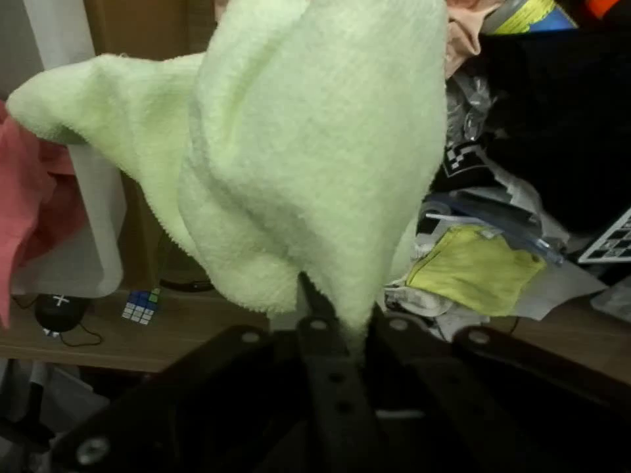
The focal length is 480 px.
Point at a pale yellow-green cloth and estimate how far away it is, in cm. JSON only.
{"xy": [474, 271], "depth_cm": 76.2}
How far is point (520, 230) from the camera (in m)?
0.667
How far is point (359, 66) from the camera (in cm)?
11.5
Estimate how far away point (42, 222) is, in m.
0.426
